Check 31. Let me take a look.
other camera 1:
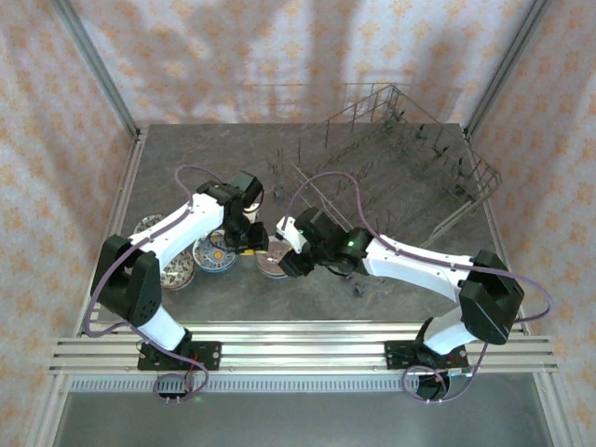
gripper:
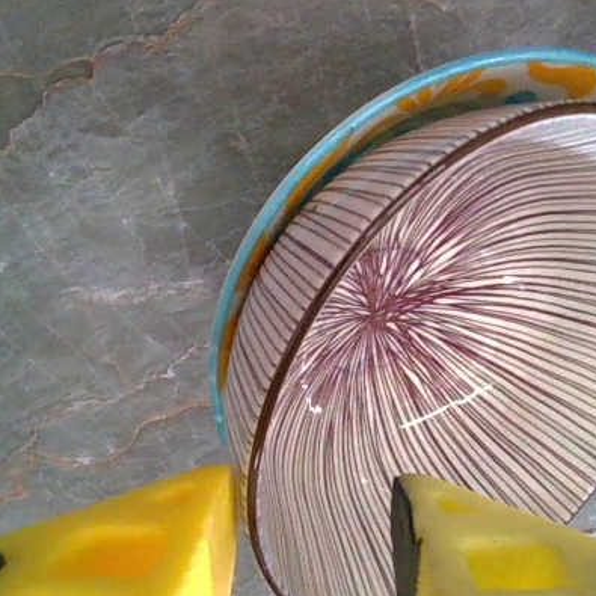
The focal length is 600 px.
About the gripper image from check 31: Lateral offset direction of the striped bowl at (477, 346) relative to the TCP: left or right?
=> right
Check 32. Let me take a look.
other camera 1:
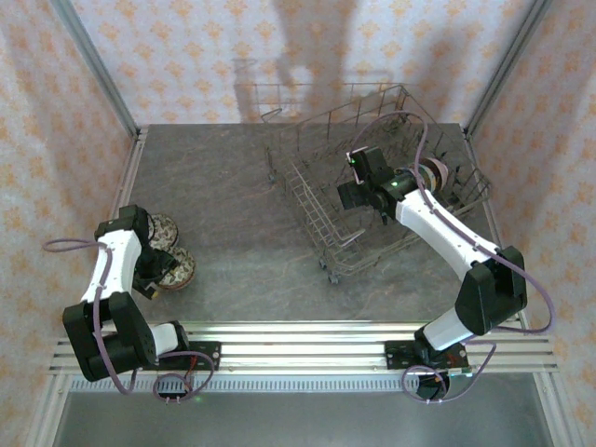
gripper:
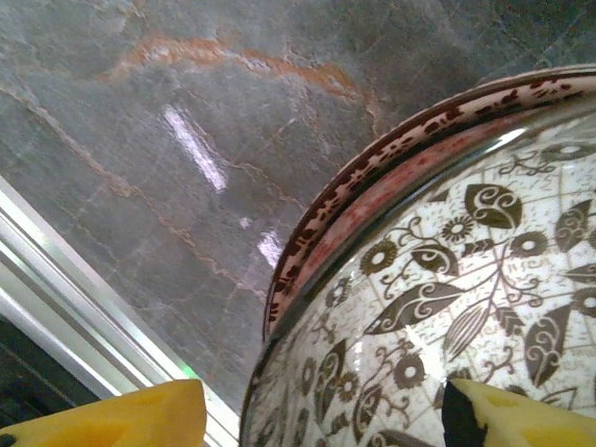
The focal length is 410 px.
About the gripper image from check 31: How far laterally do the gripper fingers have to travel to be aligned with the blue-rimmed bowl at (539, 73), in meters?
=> 0.039m to the right
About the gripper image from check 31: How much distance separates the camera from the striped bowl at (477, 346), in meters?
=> around 0.153m
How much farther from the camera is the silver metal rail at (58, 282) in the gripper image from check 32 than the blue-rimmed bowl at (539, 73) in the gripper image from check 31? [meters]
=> 0.058m
